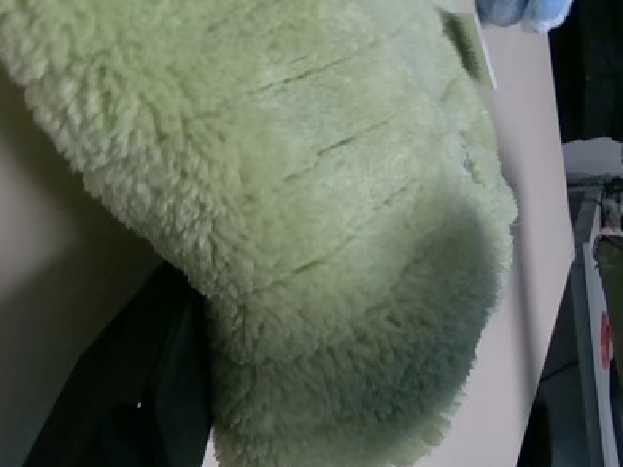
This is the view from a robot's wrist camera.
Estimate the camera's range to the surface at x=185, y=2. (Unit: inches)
3.8 inches
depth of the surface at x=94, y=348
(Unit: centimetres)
8.6 centimetres
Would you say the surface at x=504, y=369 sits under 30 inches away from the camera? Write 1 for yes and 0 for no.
1
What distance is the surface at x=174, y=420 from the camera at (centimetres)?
8.5 centimetres
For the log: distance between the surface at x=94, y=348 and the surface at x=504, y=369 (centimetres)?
38.4 centimetres
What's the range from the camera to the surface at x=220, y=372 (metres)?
0.103 metres
